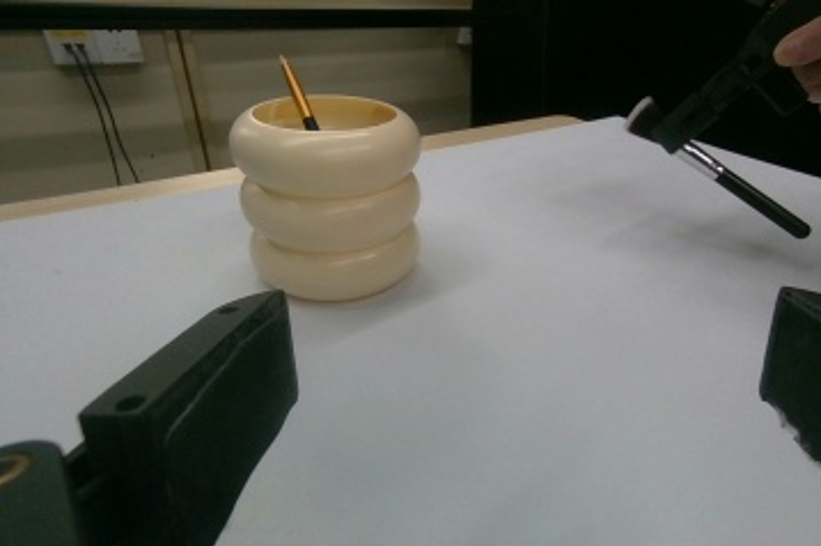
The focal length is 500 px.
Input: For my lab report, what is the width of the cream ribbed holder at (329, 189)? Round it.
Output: 10 centimeters
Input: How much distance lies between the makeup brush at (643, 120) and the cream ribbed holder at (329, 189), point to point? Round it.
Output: 24 centimeters
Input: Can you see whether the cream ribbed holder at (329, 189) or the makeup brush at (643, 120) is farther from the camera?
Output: the makeup brush
